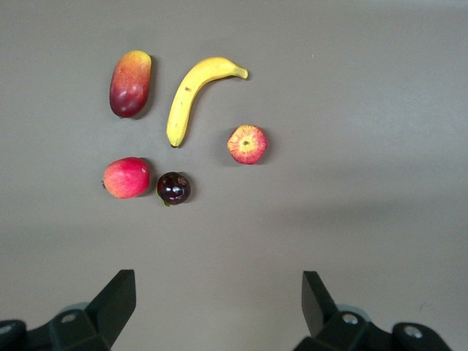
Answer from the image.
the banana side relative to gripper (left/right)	left
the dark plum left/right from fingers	left 4 inches
